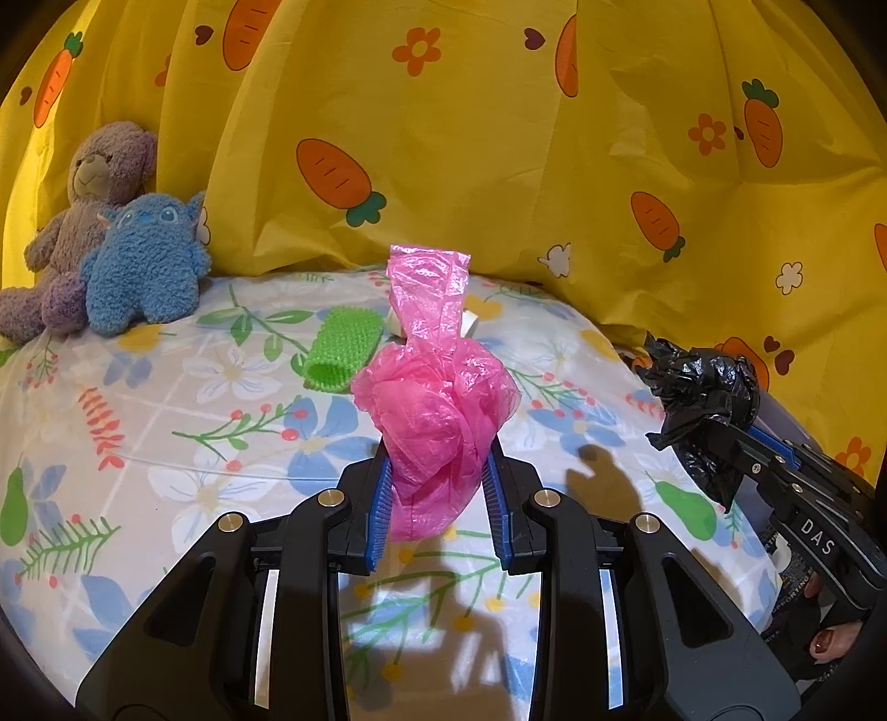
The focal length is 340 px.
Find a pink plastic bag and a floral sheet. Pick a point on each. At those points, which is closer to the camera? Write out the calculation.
Pink plastic bag: at (438, 396), depth ≈ 9.4 cm
Floral sheet: at (180, 436), depth ≈ 20.3 cm
Comparison: 9.4 < 20.3
Answer: pink plastic bag
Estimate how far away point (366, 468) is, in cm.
8.9
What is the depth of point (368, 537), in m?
0.066
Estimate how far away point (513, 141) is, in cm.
35.2
